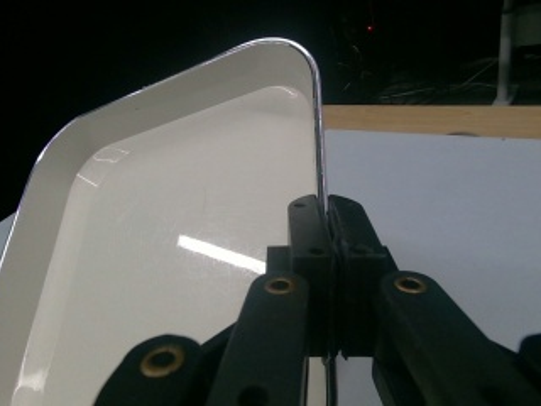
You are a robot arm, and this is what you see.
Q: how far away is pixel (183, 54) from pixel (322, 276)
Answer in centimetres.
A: Straight line: 134.1 centimetres.
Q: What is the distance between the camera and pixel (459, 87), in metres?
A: Its depth is about 1.737 metres.
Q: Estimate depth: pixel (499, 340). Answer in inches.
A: 8.0 inches.
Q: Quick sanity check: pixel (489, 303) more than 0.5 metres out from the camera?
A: no
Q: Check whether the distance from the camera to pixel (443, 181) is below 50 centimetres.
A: yes
